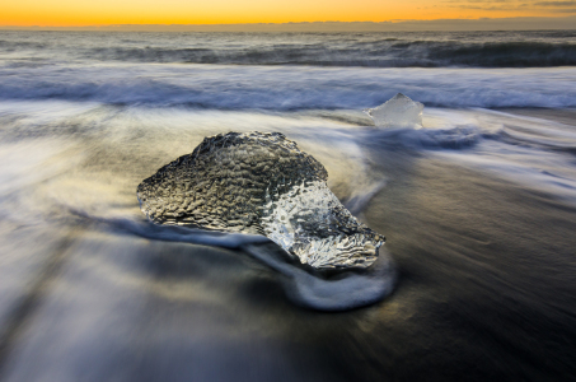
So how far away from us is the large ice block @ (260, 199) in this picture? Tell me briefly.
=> 149 cm.
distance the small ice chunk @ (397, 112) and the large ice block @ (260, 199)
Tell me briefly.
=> About 239 cm.
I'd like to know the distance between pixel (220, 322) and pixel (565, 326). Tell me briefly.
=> 116 cm
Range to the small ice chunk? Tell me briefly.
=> 348 cm.
